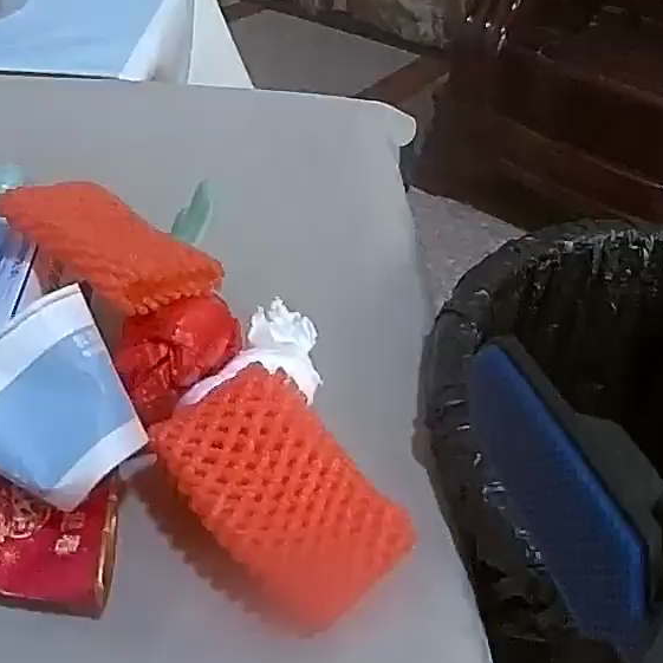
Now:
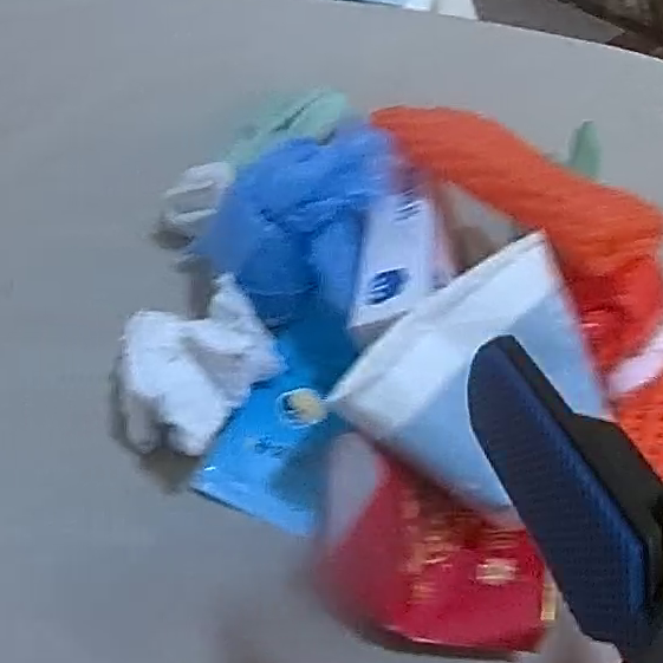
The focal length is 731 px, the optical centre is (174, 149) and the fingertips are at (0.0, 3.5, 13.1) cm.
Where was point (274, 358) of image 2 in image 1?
out of view
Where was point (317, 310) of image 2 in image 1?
out of view
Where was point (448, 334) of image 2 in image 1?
out of view
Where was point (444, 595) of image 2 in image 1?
[26, 560]
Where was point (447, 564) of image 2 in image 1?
[31, 538]
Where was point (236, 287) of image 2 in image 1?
out of view
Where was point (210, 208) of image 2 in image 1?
out of view
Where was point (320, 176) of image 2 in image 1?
out of view
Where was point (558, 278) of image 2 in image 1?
[88, 319]
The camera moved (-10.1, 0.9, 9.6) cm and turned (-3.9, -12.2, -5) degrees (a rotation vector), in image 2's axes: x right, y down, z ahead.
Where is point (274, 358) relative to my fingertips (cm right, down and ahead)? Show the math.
In image 1: out of view, so can't triangulate
Depth: about 27.1 cm
Right of the camera: about 3.9 cm
Down from the camera: about 8.1 cm
Offset = (right, down, depth) - fingertips = (3.9, 8.1, 27.1) - (0.0, 3.5, 13.1) = (3.9, 4.6, 14.0) cm
Between the fingers? no
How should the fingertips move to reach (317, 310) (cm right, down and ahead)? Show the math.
In image 1: out of view, so can't triangulate
Depth: about 29.8 cm
Right of the camera: about 6.0 cm
Down from the camera: about 6.8 cm
Offset = (right, down, depth) - fingertips = (6.0, 6.8, 29.8) - (0.0, 3.5, 13.1) = (6.0, 3.3, 16.7) cm
Between the fingers? no
